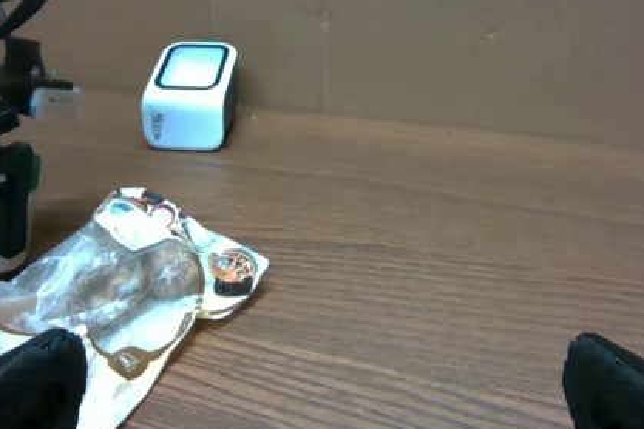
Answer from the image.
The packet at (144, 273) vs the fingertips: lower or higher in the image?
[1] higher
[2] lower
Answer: [1] higher
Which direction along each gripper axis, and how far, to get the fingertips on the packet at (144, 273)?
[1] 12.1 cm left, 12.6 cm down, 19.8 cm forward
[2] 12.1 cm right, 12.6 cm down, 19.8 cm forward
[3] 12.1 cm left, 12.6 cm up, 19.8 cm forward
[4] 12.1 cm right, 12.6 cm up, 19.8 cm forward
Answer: [1] 12.1 cm left, 12.6 cm down, 19.8 cm forward
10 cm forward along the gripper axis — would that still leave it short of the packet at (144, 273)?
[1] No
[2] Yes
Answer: [2] Yes
